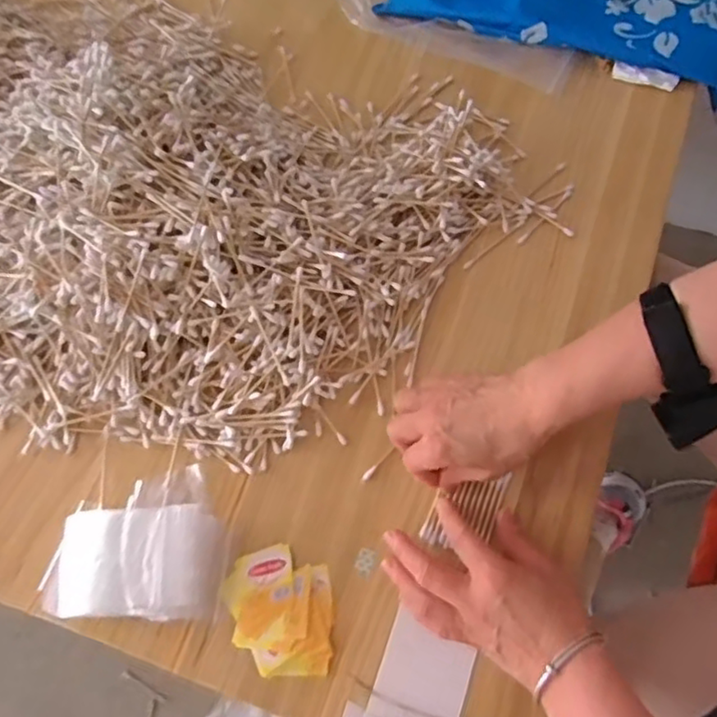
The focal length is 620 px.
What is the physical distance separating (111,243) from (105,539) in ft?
0.711

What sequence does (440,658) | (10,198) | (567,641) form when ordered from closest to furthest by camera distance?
(567,641), (440,658), (10,198)

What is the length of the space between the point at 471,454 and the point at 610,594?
0.557 meters

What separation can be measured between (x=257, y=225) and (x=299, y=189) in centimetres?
5.3

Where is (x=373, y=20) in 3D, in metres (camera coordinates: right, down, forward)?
(0.017, -0.327, 0.581)

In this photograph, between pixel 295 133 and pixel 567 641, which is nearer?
pixel 567 641

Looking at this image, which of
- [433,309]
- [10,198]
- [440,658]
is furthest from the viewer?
[10,198]

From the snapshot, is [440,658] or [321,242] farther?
[321,242]

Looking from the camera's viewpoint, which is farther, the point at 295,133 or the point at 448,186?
the point at 295,133

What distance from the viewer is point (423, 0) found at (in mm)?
555

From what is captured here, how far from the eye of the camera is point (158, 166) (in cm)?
51.9

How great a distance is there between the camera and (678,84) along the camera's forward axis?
0.496 meters

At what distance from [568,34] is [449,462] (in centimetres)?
39.0

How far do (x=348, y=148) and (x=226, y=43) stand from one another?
0.169 m

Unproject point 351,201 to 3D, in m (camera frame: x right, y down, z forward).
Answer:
(-0.003, -0.133, 0.519)

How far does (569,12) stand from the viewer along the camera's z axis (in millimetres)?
513

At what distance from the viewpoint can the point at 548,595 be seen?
0.398m

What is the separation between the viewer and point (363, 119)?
56.2 cm

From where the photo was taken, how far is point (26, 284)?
53.0cm

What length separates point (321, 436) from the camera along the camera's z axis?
1.653ft

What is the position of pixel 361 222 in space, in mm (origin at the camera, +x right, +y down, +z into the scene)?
(5, -114, 512)

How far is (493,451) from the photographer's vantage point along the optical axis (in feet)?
1.330

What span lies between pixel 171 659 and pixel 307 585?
0.329ft
